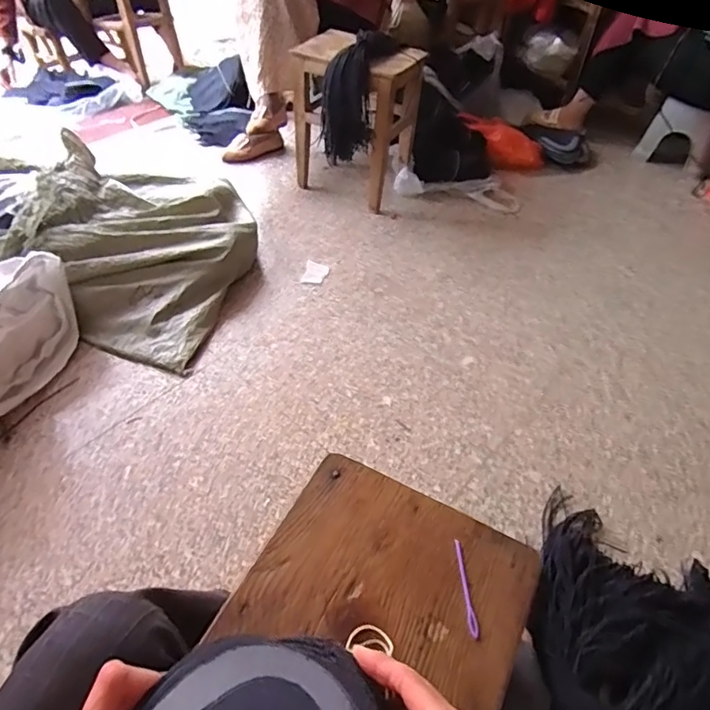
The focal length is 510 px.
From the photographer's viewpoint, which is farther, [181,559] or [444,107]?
[444,107]

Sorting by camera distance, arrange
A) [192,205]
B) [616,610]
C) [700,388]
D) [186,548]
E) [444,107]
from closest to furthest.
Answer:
[616,610]
[186,548]
[700,388]
[192,205]
[444,107]

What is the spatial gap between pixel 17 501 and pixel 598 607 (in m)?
1.021

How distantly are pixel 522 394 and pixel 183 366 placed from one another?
2.535 ft

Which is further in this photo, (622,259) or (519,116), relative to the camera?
(519,116)

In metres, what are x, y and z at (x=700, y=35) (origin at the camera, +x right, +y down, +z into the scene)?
(1.077, -0.994, 1.583)

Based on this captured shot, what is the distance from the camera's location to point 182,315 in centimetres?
122.6

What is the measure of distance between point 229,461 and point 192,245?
1.909 ft

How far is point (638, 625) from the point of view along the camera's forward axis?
78.6 centimetres

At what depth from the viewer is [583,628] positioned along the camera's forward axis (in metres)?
0.778

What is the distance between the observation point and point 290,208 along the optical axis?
1608 millimetres

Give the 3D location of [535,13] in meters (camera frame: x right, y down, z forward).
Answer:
(0.678, -1.283, 1.907)

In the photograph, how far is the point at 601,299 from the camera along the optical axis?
1.352 metres

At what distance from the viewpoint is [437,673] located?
1.332 ft

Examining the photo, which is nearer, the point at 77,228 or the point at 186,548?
the point at 186,548

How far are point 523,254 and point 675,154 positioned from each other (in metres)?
0.829

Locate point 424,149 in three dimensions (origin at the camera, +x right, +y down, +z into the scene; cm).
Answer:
(22.6, -67.3, 166.1)

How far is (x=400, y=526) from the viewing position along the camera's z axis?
485mm

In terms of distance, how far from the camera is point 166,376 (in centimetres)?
114.6

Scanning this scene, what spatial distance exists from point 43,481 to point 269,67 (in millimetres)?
1367

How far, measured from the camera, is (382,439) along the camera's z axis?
3.470ft

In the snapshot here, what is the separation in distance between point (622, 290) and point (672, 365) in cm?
25.5

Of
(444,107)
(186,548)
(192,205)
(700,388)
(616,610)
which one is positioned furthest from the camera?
(444,107)
